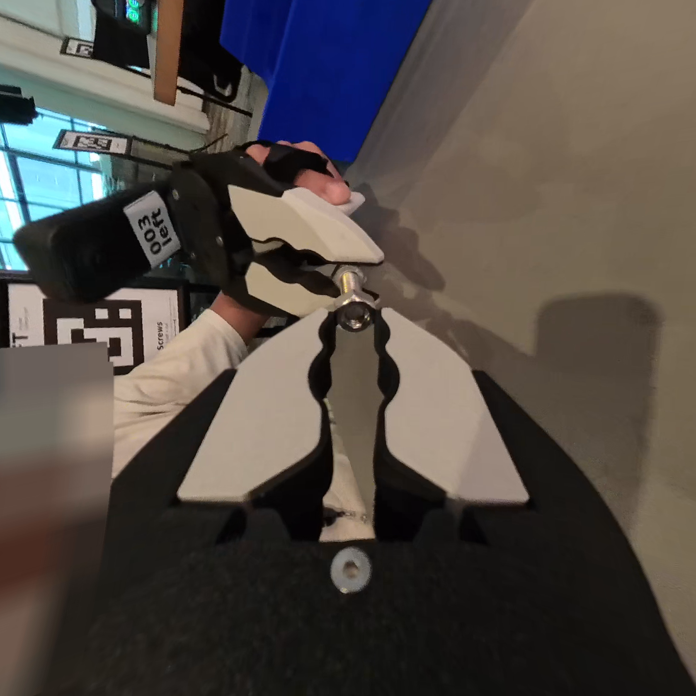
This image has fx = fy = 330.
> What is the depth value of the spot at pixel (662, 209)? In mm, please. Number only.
141
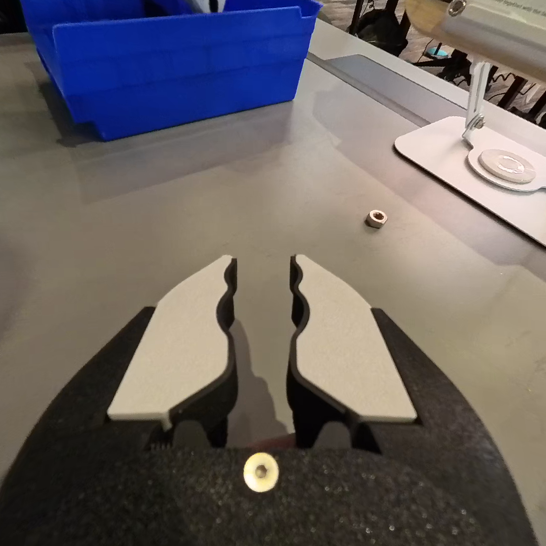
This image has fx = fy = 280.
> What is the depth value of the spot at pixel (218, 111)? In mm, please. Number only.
356
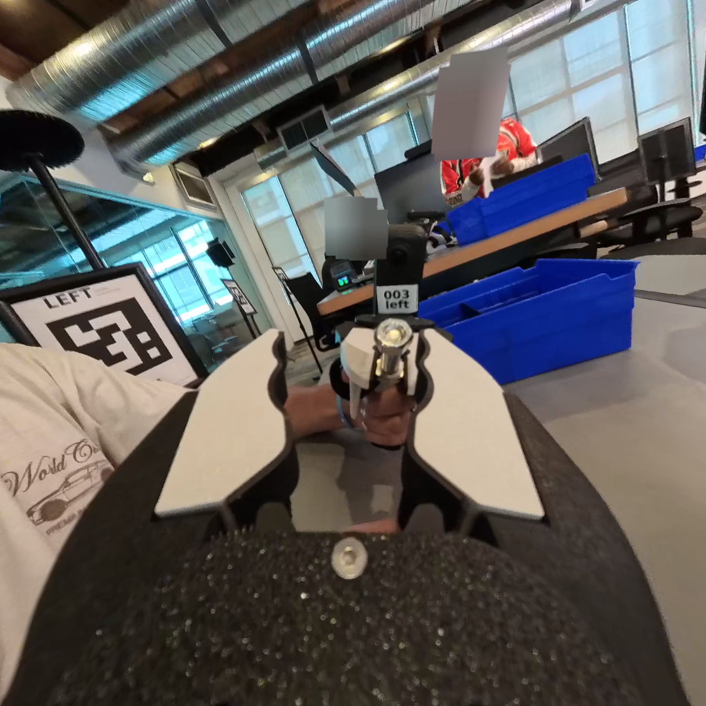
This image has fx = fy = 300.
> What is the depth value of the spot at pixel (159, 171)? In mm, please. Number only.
3559
